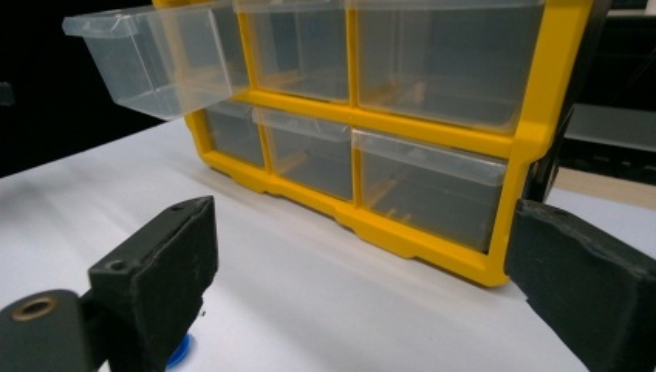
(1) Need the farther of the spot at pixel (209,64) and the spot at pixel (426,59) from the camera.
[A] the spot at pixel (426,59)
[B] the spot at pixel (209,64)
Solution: B
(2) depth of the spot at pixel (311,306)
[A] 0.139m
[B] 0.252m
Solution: B
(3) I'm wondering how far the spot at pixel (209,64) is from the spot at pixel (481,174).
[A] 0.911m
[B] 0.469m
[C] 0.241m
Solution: C
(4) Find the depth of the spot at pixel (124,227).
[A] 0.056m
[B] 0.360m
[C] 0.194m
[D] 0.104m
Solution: B
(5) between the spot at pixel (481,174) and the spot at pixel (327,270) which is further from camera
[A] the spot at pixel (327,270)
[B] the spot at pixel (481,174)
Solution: A
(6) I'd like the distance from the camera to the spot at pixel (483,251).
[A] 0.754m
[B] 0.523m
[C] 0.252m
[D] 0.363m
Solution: C
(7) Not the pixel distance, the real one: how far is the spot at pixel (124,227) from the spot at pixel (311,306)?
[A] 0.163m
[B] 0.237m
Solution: B
